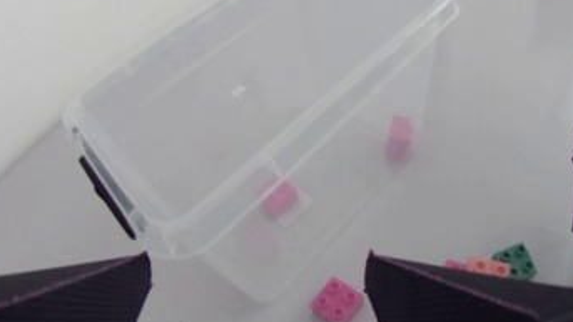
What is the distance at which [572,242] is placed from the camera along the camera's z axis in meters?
0.277

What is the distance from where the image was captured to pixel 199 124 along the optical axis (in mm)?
358

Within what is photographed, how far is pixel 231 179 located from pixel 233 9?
0.218 meters

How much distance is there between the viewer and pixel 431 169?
0.367 meters

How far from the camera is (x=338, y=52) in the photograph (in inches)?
15.74

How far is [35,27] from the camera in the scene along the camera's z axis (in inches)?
19.29

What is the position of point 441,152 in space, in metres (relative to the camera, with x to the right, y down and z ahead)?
(0.165, -0.009, 0.377)

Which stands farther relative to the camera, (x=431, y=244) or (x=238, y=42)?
(x=238, y=42)

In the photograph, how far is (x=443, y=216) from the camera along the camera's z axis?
0.332 meters

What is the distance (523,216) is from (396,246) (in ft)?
0.432

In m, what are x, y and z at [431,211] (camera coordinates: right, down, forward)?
(0.138, 0.047, 0.338)

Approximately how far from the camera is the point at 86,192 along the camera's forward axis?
1.492 feet

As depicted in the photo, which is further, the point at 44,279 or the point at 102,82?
the point at 102,82

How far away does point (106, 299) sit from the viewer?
7.5 cm

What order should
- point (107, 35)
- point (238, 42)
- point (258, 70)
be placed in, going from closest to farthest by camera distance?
point (238, 42), point (258, 70), point (107, 35)

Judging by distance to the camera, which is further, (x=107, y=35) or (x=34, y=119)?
(x=107, y=35)

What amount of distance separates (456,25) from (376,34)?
0.858 ft

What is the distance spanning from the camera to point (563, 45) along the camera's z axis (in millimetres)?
447

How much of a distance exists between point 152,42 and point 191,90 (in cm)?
5.9

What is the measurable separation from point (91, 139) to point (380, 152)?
241 millimetres

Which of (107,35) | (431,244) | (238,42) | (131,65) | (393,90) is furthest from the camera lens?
(107,35)

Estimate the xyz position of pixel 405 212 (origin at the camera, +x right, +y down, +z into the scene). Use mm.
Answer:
(112, 48, 343)

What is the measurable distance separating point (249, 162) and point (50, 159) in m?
0.499
